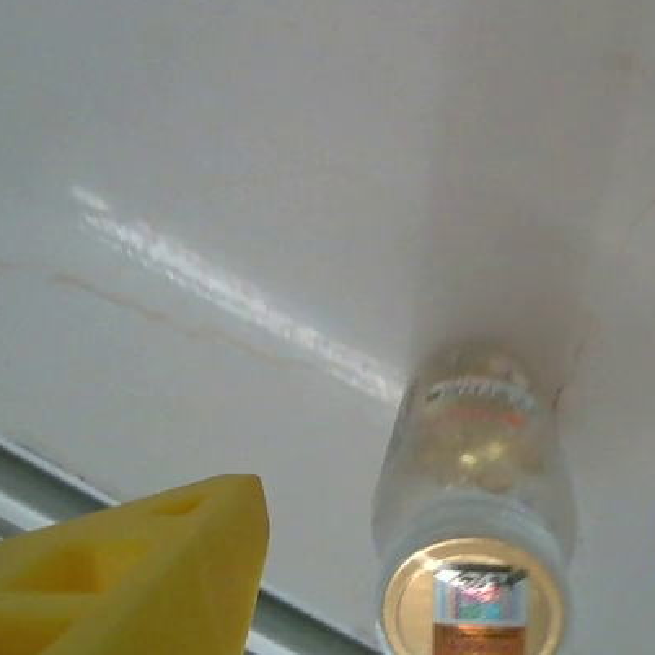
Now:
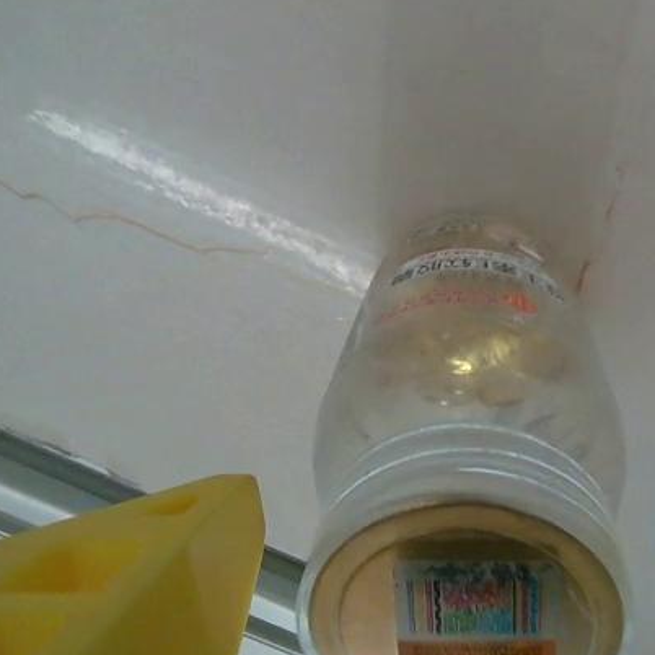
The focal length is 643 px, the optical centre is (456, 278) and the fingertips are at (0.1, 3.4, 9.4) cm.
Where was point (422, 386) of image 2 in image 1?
[445, 474]
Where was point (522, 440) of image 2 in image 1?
[509, 509]
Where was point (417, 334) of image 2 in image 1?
[443, 438]
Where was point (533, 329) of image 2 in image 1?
[519, 438]
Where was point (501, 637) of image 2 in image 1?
[494, 623]
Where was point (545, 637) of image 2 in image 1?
[520, 624]
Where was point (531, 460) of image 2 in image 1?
[515, 521]
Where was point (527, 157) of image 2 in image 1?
[521, 310]
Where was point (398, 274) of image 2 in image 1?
[430, 393]
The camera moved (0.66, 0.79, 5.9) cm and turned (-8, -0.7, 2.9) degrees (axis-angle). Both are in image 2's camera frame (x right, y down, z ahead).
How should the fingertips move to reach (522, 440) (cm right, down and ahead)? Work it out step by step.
In image 1: (509, 509)
Lens distortion: small
Without the rotation = (509, 509) rotated by (8, 0.7, -2.9) degrees = (524, 409)
Parallax in y = 409 - 440 = -31 px
Pixels from centre = 409 - 278 = 131 px
Depth = (focal length × move down - pixels from centre × move ahead) / parallax = (643 × 0.79 - 131 × 5.9) / (-31) = (507.97 - 772.9) / (-31) = -264.93 / (-31) = 8.5 cm
Right of the camera = (x - centre x) × depth / focal length = (522 - 456) × 8.5 / 643 = 0.9 cm
Down from the camera = (y - centre y) × depth / focal length = (440 - 278) × 8.5 / 643 = 2.1 cm
Offset = (right, down, depth) - fingertips = (0.9, 2.1, 8.5) - (0.1, 3.4, 9.4) = (0.8, -1.3, -0.9) cm
If I closed now, would that point be between the fingertips? maybe
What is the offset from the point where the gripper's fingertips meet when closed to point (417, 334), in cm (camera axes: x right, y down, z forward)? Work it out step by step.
In image 1: (443, 438)
Lens distortion: small
Without the rotation = (443, 438) rotated by (8, 0.7, -2.9) degrees = (457, 346)
Parallax in x = 457 - 417 = 40 px
Pixels from centre = 457 - 456 = 1 px
Depth = (focal length × move right - pixels from centre × move ahead) / parallax = (643 × 0.66 - 1 × 5.9) / 40 = (424.38 - 5.9) / 40 = 418.48 / 40 = 10.5 cm
Right of the camera = (x - centre x) × depth / focal length = (417 - 456) × 10.5 / 643 = -0.6 cm
Down from the camera = (y - centre y) × depth / focal length = (334 - 278) × 10.5 / 643 = 0.9 cm
Offset = (right, down, depth) - fingertips = (-0.6, 0.9, 10.5) - (0.1, 3.4, 9.4) = (-0.7, -2.5, 1.1) cm
If I closed now, would that point be between the fingertips? no
